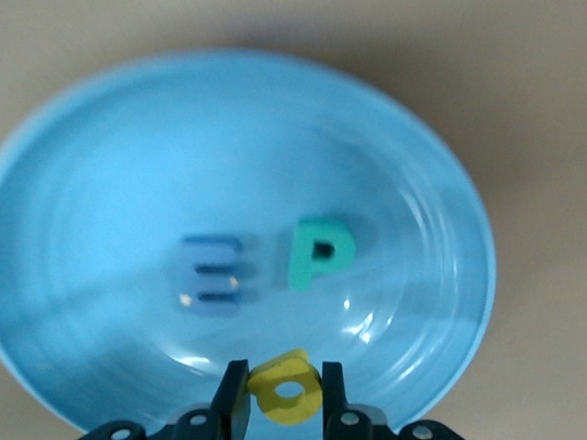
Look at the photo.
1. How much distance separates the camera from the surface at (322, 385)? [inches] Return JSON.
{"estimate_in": 6}
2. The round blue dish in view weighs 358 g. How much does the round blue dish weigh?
The round blue dish weighs 358 g.
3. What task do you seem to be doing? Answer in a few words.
Placing foam letters on a plate
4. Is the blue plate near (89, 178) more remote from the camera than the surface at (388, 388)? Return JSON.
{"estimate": false}
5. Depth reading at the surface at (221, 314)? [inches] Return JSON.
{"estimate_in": 7}
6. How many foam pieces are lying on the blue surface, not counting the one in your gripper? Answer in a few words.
Two pieces
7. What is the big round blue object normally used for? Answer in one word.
Serving
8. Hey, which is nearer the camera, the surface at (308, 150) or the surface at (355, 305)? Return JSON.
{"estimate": "surface at (308, 150)"}
